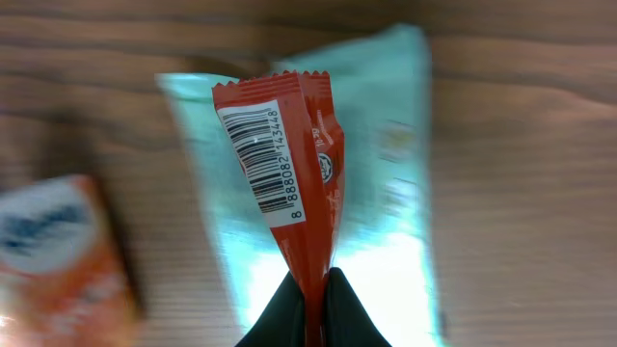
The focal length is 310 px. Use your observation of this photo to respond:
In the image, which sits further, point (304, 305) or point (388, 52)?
point (388, 52)

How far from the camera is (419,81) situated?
0.112 metres

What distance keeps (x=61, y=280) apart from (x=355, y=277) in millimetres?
104

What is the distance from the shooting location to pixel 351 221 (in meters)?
0.125

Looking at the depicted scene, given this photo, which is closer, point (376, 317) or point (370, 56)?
point (370, 56)

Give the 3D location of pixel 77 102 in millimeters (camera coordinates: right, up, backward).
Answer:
(-88, 27, -117)

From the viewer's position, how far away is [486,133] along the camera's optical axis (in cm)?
11.6

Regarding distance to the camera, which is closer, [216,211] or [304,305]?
[304,305]

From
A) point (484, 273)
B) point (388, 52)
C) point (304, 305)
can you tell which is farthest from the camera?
point (484, 273)

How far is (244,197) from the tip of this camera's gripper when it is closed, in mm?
46

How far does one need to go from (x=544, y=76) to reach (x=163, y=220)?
0.155m

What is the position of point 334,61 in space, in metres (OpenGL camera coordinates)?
(0.008, 0.040, -0.110)

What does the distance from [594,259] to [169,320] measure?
0.184 meters

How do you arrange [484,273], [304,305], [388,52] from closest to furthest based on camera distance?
[304,305] → [388,52] → [484,273]

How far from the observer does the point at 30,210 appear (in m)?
0.096

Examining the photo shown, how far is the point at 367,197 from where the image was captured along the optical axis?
122 millimetres

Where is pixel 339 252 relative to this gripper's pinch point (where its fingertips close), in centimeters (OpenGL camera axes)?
(1.3, 0.2, -3.3)

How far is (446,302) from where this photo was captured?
13.5 cm

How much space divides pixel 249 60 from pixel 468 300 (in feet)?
0.436

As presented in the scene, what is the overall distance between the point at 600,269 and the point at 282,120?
147 mm

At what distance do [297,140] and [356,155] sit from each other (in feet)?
0.141

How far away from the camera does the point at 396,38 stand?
0.107m

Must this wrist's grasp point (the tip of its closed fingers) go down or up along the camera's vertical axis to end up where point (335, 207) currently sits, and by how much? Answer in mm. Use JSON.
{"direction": "up", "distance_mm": 24}

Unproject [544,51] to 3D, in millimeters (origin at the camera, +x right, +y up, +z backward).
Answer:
(82, 43, -109)

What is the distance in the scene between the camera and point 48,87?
0.116 metres

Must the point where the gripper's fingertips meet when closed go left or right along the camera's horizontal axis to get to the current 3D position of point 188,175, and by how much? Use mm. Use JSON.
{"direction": "left", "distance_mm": 47}

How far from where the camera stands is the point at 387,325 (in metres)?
0.137
